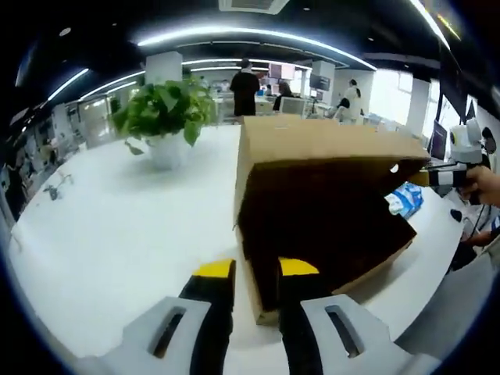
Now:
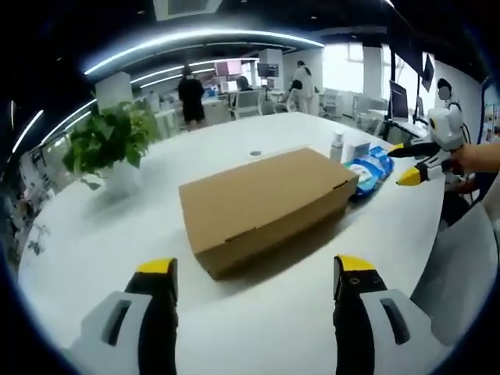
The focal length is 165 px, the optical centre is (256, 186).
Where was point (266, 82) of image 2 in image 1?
[315, 93]
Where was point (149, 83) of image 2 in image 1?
[200, 68]
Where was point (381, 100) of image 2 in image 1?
[422, 136]
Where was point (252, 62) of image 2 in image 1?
[304, 70]
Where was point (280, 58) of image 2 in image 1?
[332, 73]
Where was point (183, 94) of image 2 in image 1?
[233, 87]
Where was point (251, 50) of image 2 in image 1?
[305, 59]
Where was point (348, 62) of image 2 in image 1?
[396, 90]
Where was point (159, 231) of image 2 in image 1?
[202, 211]
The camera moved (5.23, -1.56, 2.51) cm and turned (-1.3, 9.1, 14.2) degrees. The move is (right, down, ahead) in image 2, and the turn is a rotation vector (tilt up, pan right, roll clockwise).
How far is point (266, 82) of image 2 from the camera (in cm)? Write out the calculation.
Same point in image 1: (315, 93)
Lens distortion: too large to triangulate
Depth ≈ 332.0 cm
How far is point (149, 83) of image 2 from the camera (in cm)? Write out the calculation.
Same point in image 1: (200, 68)
Lens distortion: too large to triangulate
Depth ≈ 401.0 cm
